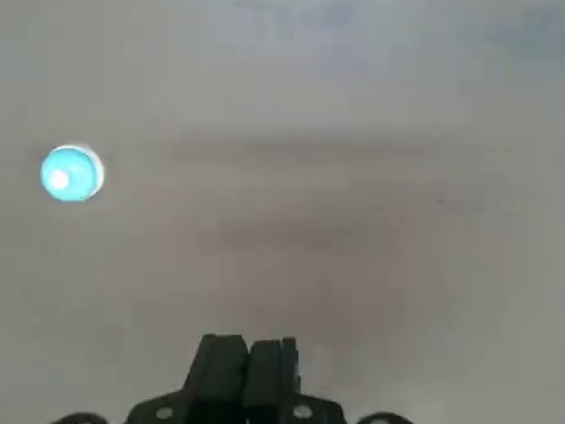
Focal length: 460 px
Seen from the camera, the point at x=97, y=379 lies at a depth of 0.607 m.
The point at x=539, y=255 lies at roughly 0.538 m from the camera.
In camera coordinates, the point at x=206, y=154 has a depth of 0.509 m.
